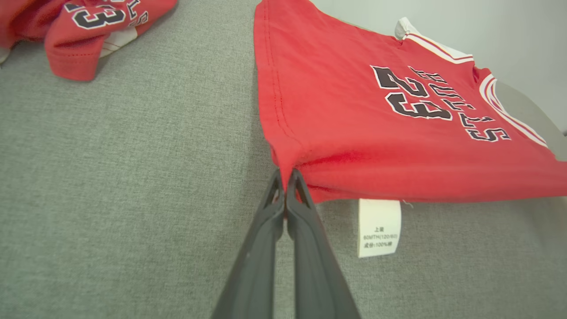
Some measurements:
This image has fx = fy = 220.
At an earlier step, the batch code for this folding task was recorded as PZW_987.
depth of pixel (x=100, y=277)
A rough figure will do. Answer: 11 cm.
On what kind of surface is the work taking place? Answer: The work is taking place on a plain grey surface.
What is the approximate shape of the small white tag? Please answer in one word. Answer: Rectangular
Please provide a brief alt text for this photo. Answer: Robot gripper holding a red jersey
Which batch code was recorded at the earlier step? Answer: The batch code recorded was PZW_987.
depth check: pixel (x=182, y=99) vs the care label at (x=379, y=227), which is farther Answer: Pixel (x=182, y=99).
Estimate the real-world distance between pixel (x=109, y=159) and the care label at (x=379, y=227). A rough figure will do. Answer: 16 cm.
